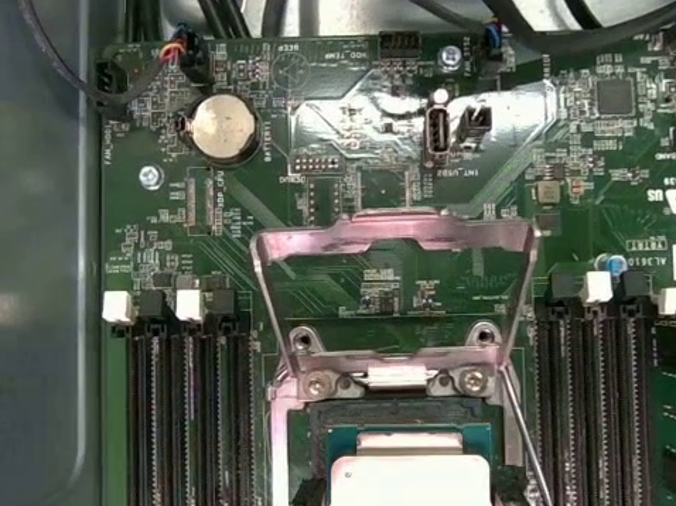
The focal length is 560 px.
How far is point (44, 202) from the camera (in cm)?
15.0
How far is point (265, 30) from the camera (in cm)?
19.2
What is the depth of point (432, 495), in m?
0.148
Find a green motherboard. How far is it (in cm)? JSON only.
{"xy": [656, 161], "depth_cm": 17.6}
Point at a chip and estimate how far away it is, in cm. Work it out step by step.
Position in the image: (613, 91)
Opposite edges: (597, 96), (634, 96)
Apparent span = 634 − 597 = 37 px
Physical span ≈ 1.2 cm
Depth = focal length × physical span / apparent span = 560 × 1.2 / 37 = 18.2 cm
